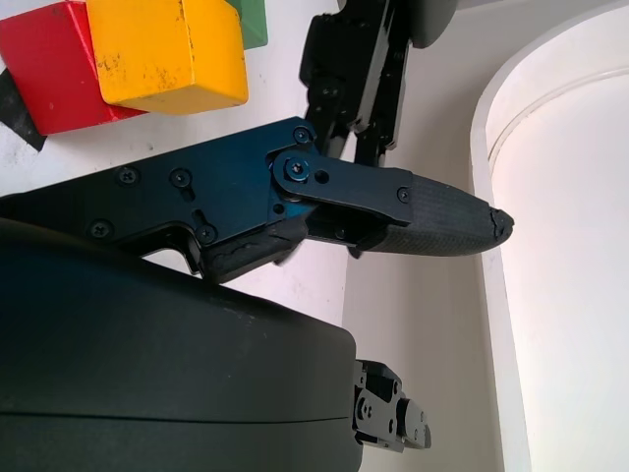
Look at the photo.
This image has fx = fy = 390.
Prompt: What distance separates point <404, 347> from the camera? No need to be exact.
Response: 0.80m.

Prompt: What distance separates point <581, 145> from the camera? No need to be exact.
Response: 0.90m.

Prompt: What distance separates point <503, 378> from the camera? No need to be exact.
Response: 0.57m.

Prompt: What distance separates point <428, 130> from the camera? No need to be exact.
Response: 1.10m.

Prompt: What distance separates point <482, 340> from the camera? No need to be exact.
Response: 0.76m.

